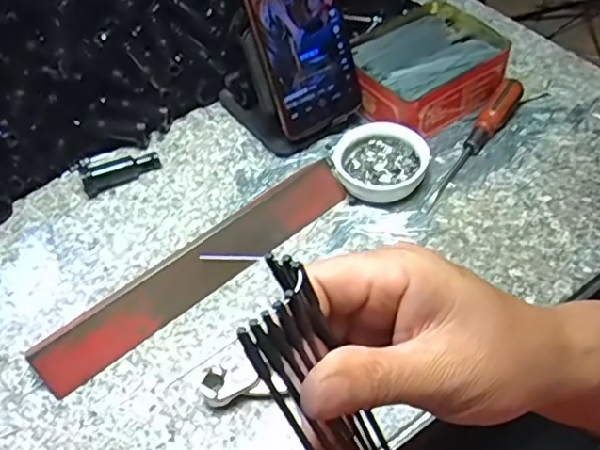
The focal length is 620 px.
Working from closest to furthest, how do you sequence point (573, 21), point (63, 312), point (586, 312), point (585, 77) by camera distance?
point (586, 312) → point (63, 312) → point (585, 77) → point (573, 21)

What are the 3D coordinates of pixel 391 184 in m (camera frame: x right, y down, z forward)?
(0.073, -0.031, 0.497)

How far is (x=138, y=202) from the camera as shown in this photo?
1.717 feet

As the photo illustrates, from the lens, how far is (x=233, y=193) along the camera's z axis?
523mm

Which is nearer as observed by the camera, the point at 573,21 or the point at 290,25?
the point at 290,25

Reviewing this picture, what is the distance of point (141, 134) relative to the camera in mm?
559

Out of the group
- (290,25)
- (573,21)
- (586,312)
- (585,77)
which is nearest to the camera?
(586,312)

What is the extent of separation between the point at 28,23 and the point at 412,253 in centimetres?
49.1

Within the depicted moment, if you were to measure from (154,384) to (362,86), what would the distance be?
12.04 inches

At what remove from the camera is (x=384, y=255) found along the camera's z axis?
223 millimetres

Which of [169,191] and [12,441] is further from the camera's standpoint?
[169,191]

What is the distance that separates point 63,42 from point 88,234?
7.52 inches

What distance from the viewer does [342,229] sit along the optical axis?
19.28 inches

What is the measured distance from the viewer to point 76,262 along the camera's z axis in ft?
1.593

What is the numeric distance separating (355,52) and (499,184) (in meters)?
0.173

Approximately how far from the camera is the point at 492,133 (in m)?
0.535

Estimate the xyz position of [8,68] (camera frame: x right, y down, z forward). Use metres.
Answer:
(-0.263, -0.139, 0.576)

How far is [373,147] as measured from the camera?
0.532 m

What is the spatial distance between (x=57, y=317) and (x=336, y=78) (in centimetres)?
29.5

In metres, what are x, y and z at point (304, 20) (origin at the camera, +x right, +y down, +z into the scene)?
(0.004, -0.159, 0.505)

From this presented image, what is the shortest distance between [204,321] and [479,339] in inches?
10.34

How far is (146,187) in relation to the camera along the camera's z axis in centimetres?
53.5

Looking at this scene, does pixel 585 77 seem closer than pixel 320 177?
No
